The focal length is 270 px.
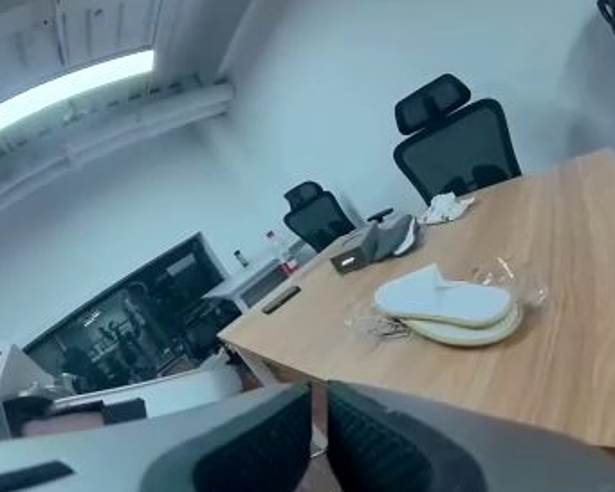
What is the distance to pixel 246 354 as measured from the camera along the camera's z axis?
80.1cm

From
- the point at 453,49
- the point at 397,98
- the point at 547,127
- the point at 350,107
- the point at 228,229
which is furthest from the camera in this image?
the point at 228,229

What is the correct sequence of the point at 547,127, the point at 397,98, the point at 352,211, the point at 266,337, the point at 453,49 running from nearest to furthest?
the point at 266,337 < the point at 547,127 < the point at 453,49 < the point at 397,98 < the point at 352,211

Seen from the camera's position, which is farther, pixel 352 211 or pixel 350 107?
pixel 352 211

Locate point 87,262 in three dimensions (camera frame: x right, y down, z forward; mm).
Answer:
(-2203, 150, 2315)

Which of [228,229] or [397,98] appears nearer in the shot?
[397,98]

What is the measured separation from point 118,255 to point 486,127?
123.84 inches

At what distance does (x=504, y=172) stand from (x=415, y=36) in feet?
3.158

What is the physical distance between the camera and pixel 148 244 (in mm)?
2653

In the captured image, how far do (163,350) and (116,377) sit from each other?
1.970 feet

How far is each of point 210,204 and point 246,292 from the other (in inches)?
52.53

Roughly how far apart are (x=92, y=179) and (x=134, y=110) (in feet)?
2.976

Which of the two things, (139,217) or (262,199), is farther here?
(262,199)

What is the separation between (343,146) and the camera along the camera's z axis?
208.6 centimetres

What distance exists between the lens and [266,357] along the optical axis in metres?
0.634

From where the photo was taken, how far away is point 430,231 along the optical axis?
0.768 metres

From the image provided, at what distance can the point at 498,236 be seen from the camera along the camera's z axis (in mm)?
502

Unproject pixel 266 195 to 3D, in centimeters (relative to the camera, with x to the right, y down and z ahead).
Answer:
(-48.5, -59.2, 314.5)

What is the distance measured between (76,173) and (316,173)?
2.497 metres

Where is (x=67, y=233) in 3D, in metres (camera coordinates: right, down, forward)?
(-2.410, -0.141, 2.243)

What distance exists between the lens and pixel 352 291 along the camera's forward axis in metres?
0.706

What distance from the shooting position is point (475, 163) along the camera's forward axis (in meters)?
1.069

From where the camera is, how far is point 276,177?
2856 millimetres
